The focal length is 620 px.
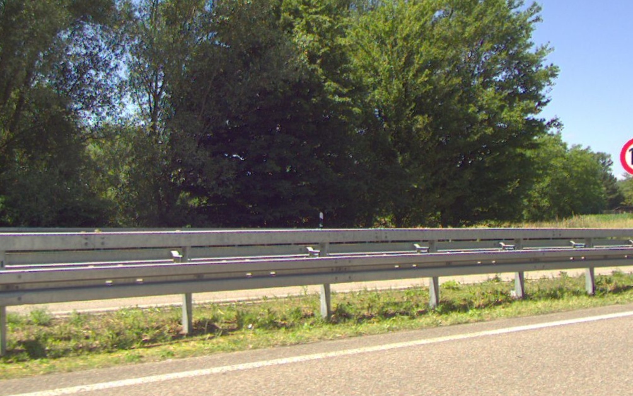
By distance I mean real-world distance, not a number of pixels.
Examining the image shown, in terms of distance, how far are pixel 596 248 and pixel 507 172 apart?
82.7 feet

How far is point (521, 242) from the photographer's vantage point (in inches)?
442

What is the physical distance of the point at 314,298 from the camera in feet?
28.1

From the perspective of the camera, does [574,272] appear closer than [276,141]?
Yes

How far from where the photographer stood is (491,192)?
111 ft

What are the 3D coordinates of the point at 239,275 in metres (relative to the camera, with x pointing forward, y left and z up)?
(6.91, 0.86, -0.84)

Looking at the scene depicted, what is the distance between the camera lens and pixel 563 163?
277ft

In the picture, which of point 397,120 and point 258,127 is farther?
point 397,120

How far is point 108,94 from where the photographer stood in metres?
24.9

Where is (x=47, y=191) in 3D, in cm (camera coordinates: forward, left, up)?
(1981, 903, 21)

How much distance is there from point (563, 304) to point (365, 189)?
23165mm

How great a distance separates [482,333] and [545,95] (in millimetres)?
34021

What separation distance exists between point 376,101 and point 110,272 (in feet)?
92.8

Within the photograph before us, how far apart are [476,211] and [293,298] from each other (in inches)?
1102

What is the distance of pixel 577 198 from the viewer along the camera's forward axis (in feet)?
282

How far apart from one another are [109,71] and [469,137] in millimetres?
18867

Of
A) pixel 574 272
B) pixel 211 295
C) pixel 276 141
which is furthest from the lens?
pixel 276 141

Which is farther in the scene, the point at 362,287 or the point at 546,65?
the point at 546,65

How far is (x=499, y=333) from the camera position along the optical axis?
710 centimetres

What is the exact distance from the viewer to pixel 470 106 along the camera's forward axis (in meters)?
33.4

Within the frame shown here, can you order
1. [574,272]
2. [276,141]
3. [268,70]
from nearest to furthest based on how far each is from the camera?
1. [574,272]
2. [268,70]
3. [276,141]

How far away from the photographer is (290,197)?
2759cm

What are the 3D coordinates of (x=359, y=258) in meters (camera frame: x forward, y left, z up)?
(8.10, -0.51, -0.73)
